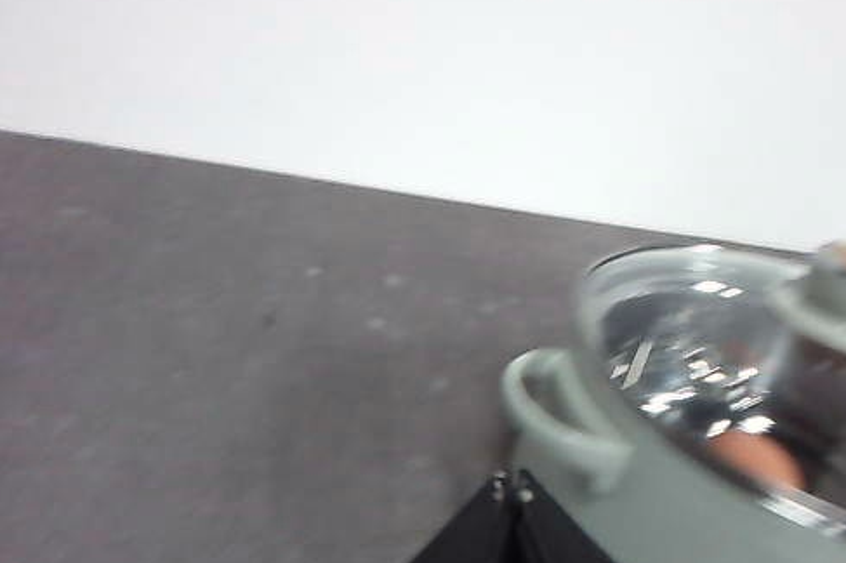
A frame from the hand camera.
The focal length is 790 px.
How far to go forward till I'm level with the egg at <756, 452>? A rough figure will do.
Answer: approx. 24 centimetres
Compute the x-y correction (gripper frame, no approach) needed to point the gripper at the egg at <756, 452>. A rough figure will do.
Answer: right: 12 centimetres, then down: 12 centimetres
